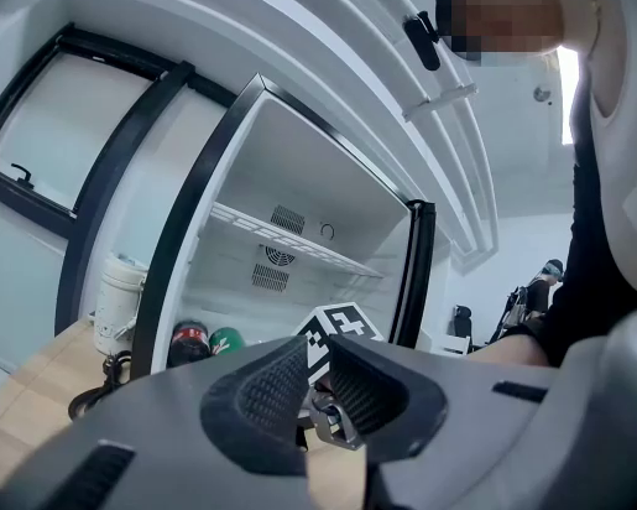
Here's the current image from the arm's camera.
**Compute the depth of the spot at pixel x=281, y=222 in camera coordinates. In m, please. Number only.**
0.429

**So how far is the spot at pixel x=411, y=339 from the spot at pixel x=238, y=112 in m? Number only.**
0.464

**depth of the spot at pixel x=301, y=187
In m, please. Number only.**
0.385

**As seen in the photo, which lies farther from the camera: the spot at pixel x=207, y=285 or the spot at pixel x=213, y=175?**
spot at pixel x=207, y=285

